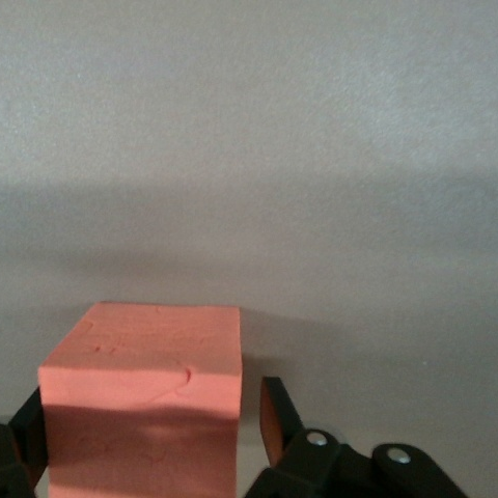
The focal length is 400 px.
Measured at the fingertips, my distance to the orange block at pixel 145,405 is 42 mm.
